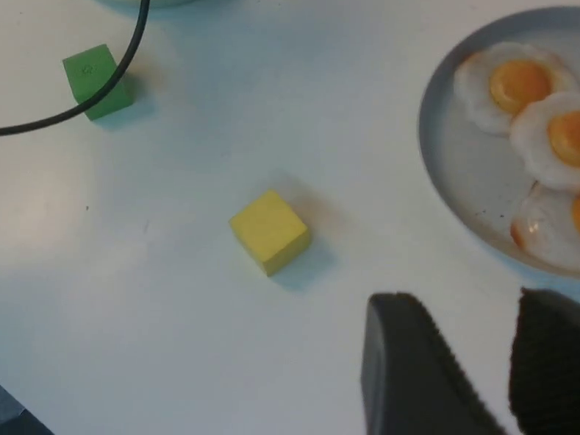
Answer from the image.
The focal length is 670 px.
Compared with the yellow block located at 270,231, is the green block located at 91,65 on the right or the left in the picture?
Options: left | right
left

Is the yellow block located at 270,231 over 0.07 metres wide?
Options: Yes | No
No

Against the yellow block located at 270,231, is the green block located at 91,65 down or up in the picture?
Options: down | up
up

